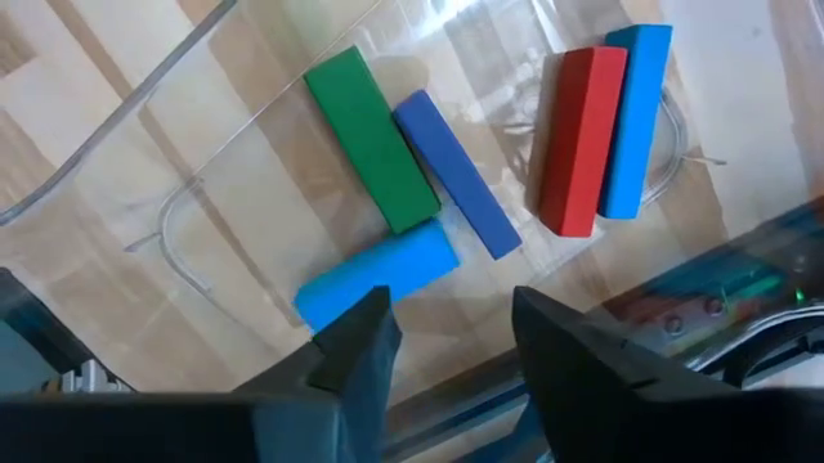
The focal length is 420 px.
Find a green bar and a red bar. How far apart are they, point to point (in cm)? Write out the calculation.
Green bar: pixel (341, 84), depth ≈ 15.7 cm
Red bar: pixel (590, 75), depth ≈ 15.5 cm
Offset across the image ≈ 9.3 cm
Depth offset = 15.7 − 15.5 = 0.2 cm
Total distance = √(offset across the image² + depth offset²) = √(9.3² + 0.2²) = 9.3 cm
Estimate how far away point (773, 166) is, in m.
0.20
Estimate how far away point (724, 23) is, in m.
0.18
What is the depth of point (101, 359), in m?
0.21
